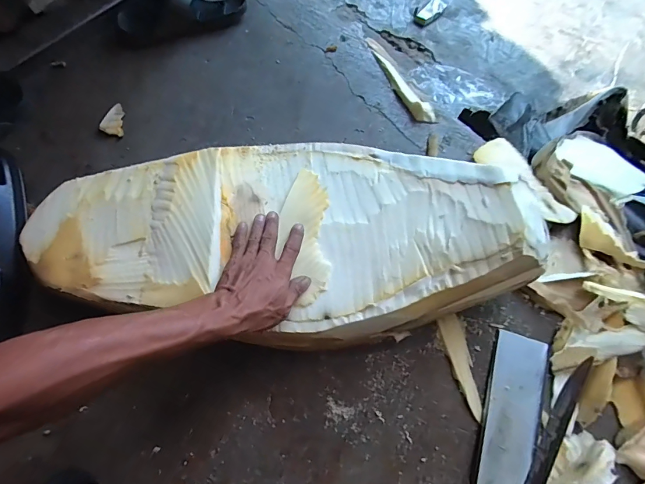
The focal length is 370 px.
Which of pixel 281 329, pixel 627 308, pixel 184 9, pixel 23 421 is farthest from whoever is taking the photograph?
pixel 184 9

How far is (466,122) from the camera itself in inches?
28.86

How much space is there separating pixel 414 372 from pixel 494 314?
0.162m

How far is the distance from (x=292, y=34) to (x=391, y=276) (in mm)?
551

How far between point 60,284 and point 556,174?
2.683 feet

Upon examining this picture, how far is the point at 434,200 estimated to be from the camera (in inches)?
20.61

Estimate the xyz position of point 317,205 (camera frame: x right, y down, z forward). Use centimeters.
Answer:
(-1.0, -5.3, 53.4)

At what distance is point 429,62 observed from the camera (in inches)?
35.48

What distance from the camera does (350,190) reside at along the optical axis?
0.545m

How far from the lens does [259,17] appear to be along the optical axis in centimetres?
74.4

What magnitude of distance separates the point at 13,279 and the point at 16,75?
37.9cm

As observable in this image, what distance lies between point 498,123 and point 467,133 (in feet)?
0.294

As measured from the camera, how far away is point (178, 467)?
0.500 m

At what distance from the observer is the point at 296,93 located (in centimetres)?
70.9

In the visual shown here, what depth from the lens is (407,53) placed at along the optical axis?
94.2 centimetres

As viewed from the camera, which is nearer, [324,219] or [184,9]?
[324,219]

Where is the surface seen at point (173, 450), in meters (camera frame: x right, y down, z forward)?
(-0.214, 0.298, 0.506)

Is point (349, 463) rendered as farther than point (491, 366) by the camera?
No

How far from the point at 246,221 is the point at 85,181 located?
24.9 cm

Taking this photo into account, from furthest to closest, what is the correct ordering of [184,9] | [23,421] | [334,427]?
1. [184,9]
2. [334,427]
3. [23,421]

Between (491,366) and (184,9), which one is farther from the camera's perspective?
(184,9)

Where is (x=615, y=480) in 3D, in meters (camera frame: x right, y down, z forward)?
(0.401, 0.330, 0.553)

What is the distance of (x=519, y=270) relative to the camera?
513 mm
